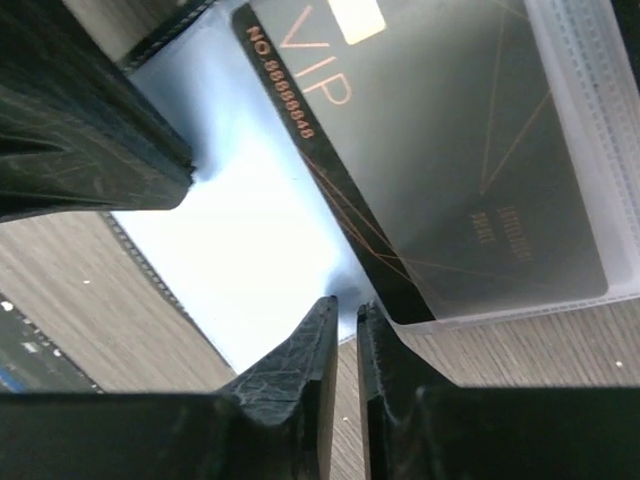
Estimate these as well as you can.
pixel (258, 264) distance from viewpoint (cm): 15.1
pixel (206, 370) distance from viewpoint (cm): 20.7
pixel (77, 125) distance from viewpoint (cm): 9.7
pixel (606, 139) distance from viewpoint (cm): 8.9
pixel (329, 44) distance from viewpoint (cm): 9.7
